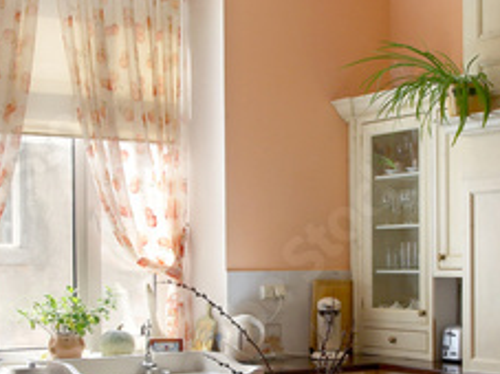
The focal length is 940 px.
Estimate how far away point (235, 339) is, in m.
5.125
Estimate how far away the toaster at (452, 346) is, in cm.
500.0
